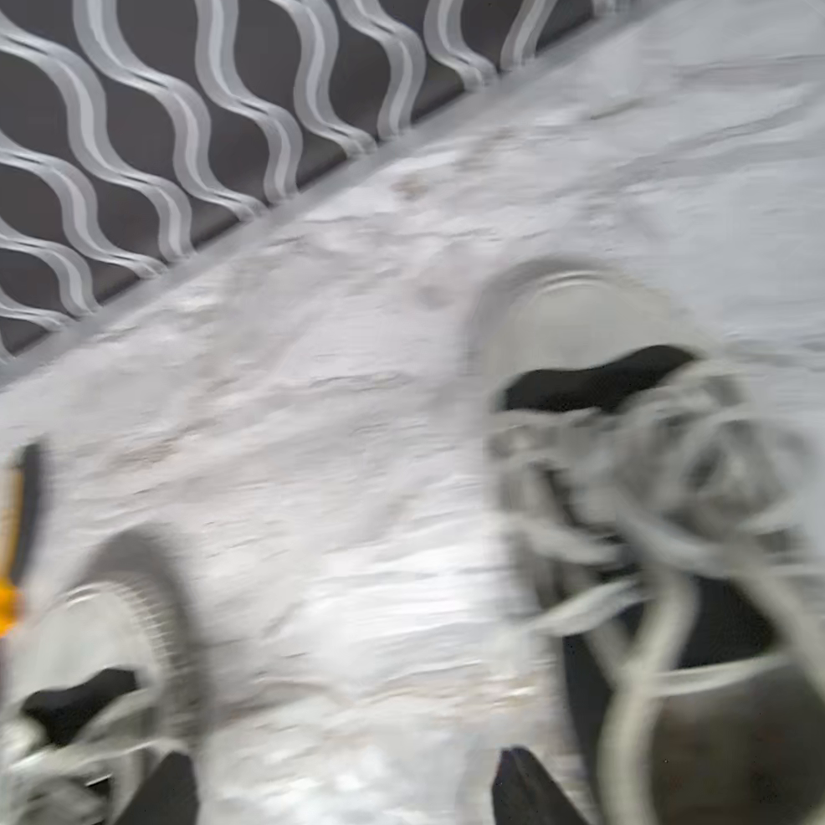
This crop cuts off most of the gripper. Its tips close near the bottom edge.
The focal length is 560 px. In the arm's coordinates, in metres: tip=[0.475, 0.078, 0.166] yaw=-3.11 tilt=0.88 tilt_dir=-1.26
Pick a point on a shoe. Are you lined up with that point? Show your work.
Shoe: pixel (645, 591)
Spot straight below the gripper: (469, 734)
Error right in the image: about 0.061 m
Error up in the image: about 0.040 m
Image right, in the arm's axes = (cos(yaw), sin(yaw)) = (cos(-3.11), sin(-3.11)) = (-1.000, -0.032)
Image up, in the arm's axes = (-sin(yaw), cos(yaw)) = (0.032, -1.000)
Move = error right * image right + error up * image up = 0.061 * (-1.000, -0.032) + 0.040 * (0.032, -1.000) = (-0.060, -0.042) m
New position = tip + move = (0.475, 0.078) + (-0.060, -0.042) = (0.415, 0.036) m
Distance to move = sqrt((-0.060)^2 + (-0.042)^2) = 0.073 m
Lined up (within 0.02 m)? 0.073 >= 0.02, so no
